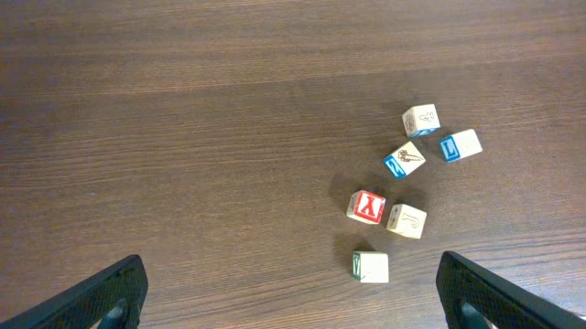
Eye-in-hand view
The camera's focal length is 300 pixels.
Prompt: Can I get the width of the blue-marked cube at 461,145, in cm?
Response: 2.9 cm

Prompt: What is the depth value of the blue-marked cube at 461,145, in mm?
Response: 356 mm

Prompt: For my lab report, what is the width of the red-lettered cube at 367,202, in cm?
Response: 3.7 cm

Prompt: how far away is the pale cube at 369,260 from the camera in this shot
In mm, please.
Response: 319 mm

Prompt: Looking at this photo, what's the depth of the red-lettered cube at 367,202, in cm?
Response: 33.1 cm

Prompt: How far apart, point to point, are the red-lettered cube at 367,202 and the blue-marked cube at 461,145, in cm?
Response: 13.8 cm

